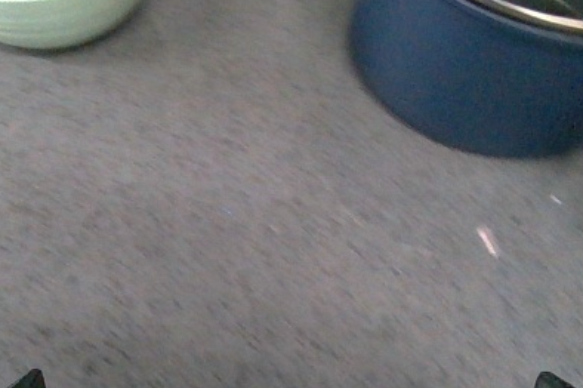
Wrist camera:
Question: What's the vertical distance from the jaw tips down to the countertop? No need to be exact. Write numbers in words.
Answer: fourteen centimetres

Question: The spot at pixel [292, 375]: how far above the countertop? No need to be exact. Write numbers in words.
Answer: zero centimetres

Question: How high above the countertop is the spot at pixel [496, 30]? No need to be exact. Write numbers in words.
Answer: eight centimetres

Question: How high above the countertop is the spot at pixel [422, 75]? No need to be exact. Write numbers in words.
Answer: four centimetres

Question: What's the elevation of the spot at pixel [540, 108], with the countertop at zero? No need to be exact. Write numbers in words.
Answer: four centimetres

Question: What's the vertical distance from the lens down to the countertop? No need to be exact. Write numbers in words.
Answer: twenty-four centimetres

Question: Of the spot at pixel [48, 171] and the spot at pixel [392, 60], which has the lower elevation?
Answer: the spot at pixel [48, 171]

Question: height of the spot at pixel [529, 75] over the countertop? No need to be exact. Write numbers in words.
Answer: six centimetres

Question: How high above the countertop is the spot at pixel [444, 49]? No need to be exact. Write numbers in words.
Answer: six centimetres

